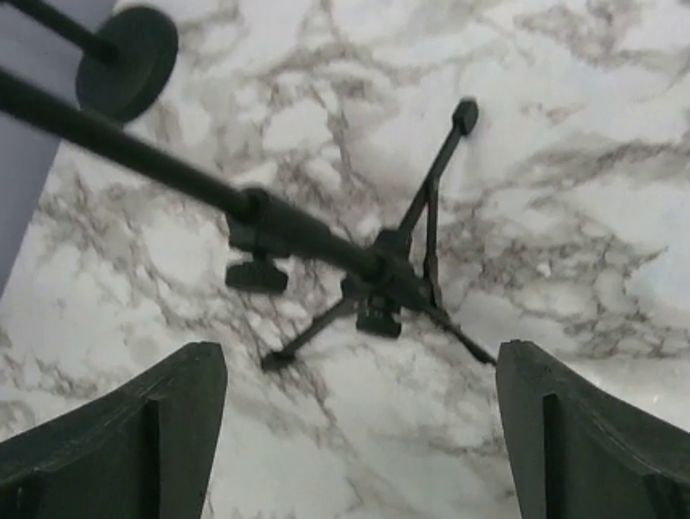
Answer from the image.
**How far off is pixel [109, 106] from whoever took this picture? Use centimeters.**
I'd say 53.0 cm.

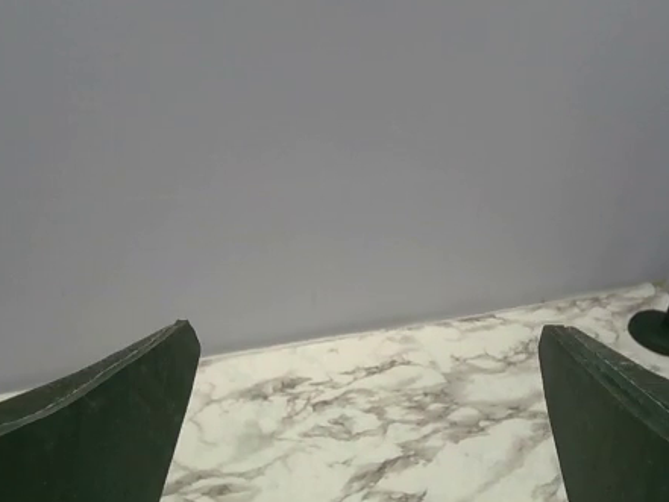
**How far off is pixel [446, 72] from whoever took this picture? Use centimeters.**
I'd say 72.4 cm.

